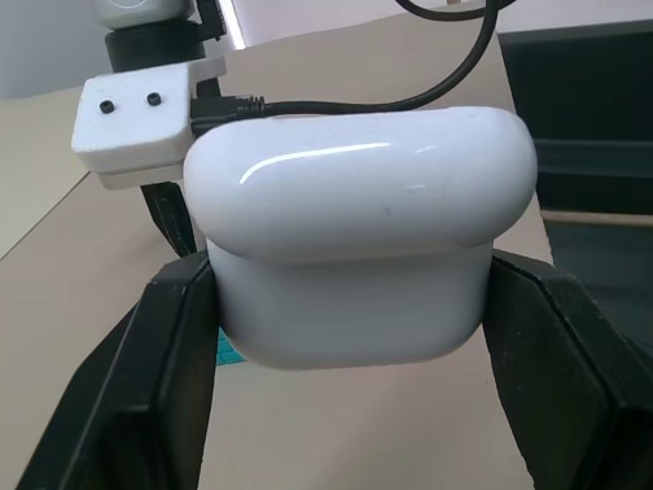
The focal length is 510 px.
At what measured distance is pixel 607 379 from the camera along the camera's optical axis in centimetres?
6.2

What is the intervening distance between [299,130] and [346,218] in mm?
15

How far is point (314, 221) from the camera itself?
0.236 ft

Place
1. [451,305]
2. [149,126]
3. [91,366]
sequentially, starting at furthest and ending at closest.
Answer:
[149,126] > [451,305] > [91,366]

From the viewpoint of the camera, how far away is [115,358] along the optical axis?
0.06 metres

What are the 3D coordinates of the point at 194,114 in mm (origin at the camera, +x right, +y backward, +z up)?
(-52, -198, 51)

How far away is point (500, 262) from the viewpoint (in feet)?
0.30

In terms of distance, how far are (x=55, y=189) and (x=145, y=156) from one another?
1.023 ft

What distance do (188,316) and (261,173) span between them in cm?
2.3

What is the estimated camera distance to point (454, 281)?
8.7cm

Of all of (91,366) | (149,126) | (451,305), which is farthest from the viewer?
(149,126)

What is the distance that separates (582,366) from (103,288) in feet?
0.95

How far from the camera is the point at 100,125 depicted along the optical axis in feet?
0.62

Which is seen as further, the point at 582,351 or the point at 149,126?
the point at 149,126

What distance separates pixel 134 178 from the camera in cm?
19.7

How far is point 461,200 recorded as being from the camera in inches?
2.81

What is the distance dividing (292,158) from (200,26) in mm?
212

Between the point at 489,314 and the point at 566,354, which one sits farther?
the point at 489,314

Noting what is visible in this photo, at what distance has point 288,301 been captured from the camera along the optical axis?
8.6 cm

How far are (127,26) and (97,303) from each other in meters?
0.15

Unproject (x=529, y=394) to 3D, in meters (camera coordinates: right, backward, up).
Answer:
(0.030, -0.078, -0.023)

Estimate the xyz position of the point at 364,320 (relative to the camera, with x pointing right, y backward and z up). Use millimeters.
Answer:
(7, -89, -13)
